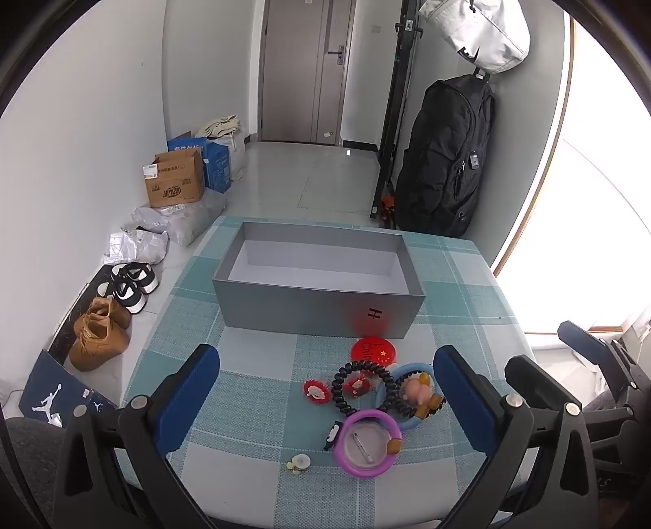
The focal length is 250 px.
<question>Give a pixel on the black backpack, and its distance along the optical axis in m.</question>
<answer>(444,163), 0.45 metres</answer>
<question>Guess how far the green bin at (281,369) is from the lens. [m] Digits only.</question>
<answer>Not visible</answer>
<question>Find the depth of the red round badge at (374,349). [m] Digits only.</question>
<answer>0.22</answer>
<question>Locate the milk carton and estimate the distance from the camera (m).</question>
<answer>Milk carton not visible</answer>
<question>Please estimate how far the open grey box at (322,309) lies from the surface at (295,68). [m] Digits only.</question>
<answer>2.51</answer>
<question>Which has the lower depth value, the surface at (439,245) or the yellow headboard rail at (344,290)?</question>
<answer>Not visible</answer>
